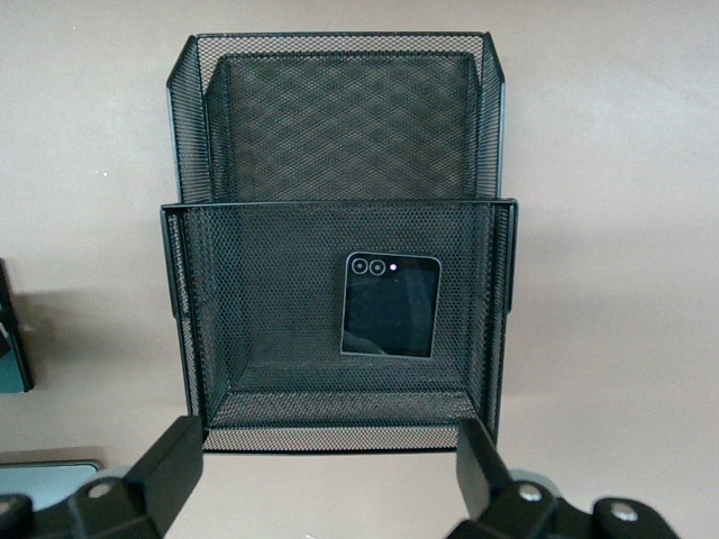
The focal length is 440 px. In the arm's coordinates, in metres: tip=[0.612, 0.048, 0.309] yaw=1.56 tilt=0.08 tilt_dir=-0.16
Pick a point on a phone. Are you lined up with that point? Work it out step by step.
Phone: pixel (390, 289)
Going straight down, the gripper lands at: (348, 305)
Gap right in the image ≈ 0.033 m
Gap up in the image ≈ 0.012 m
Image right, in the arm's axes = (cos(yaw), sin(yaw)) = (cos(1.56), sin(1.56)) = (0.011, 1.000)
Image up, in the arm's axes = (-sin(yaw), cos(yaw)) = (-1.000, 0.011)
Move = gap right × image right + gap up × image up = 0.033 × (0.011, 1.000) + 0.012 × (-1.000, 0.011) = (-0.012, 0.033) m
Target = tip + move = (0.612, 0.048) + (-0.012, 0.033) = (0.600, 0.081) m
Length of the move = √((-0.012)² + 0.033²) = 0.035 m
Lined up (within 0.02 m)? 0.035 ≥ 0.02, so no
